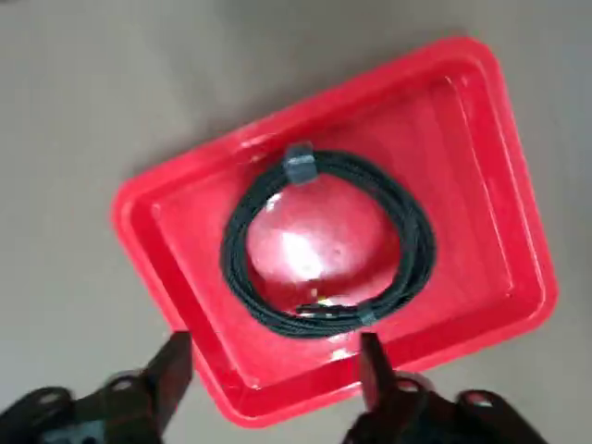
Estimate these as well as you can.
The surface at 109,50 has a depth from the camera of 0.295 meters.
The distance between the lens and the surface at 409,155 is 0.316 meters.
Between the surface at 320,205 and the square bright red plastic tray at 462,185, the distance is 0.129 meters.
